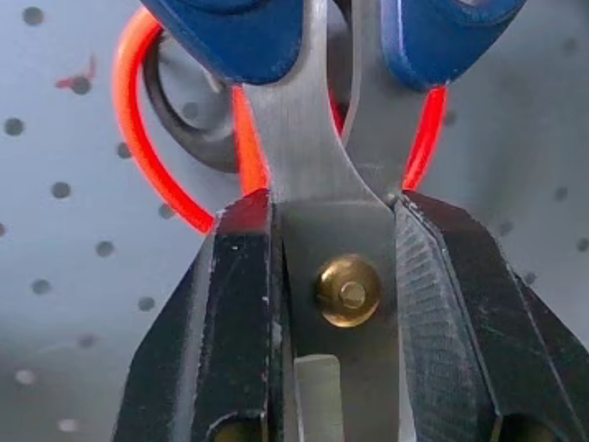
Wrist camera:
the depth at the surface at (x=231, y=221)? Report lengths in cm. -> About 8.6 cm.
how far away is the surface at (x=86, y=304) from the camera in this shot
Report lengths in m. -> It's 0.230 m away.
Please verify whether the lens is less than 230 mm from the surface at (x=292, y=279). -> yes
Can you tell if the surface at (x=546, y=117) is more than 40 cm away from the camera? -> no
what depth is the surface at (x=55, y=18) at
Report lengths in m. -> 0.194 m.
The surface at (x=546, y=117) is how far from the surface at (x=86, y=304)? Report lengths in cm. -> Around 18.0 cm, point to point.
